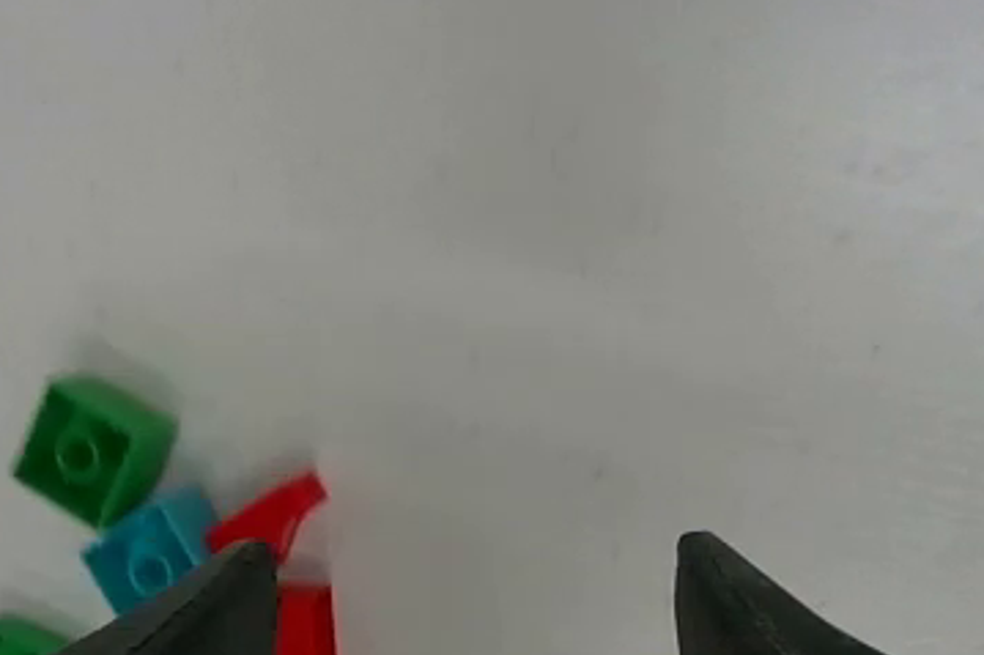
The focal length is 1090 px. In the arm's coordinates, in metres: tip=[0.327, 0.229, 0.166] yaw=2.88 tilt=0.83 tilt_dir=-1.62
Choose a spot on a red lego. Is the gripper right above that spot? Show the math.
Red lego: at (302, 604)
Spot straight below the gripper: (613, 457)
Offset right in the picture: about -0.085 m
Offset up in the picture: about -0.040 m
Picture right, in the arm's axes = (cos(yaw), sin(yaw)) = (cos(2.88), sin(2.88)) = (-0.966, 0.259)
Picture up, in the arm's axes = (-sin(yaw), cos(yaw)) = (-0.259, -0.966)
Move = offset right * picture right + offset up * picture up = -0.085 * (-0.966, 0.259) + (-0.040) * (-0.259, -0.966) = (0.092, 0.017) m
New position = tip + move = (0.327, 0.229) + (0.092, 0.017) = (0.419, 0.246) m
Length of the move = sqrt(0.092^2 + 0.017^2) = 0.094 m
Lined up (within 0.02 m)? 0.094 >= 0.02, so no
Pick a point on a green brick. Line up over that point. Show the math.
Green brick: at (97, 450)
Spot straight below the gripper: (613, 457)
Offset right in the picture: about -0.137 m
Offset up in the picture: about 0.003 m
Picture right, in the arm's axes = (cos(yaw), sin(yaw)) = (cos(2.88), sin(2.88)) = (-0.966, 0.259)
Picture up, in the arm's axes = (-sin(yaw), cos(yaw)) = (-0.259, -0.966)
Move = offset right * picture right + offset up * picture up = -0.137 * (-0.966, 0.259) + 0.003 * (-0.259, -0.966) = (0.132, -0.038) m
New position = tip + move = (0.327, 0.229) + (0.132, -0.038) = (0.459, 0.191) m
Length of the move = sqrt(0.132^2 + (-0.038)^2) = 0.137 m
Lined up already (within 0.02 m)? 0.137 >= 0.02, so no
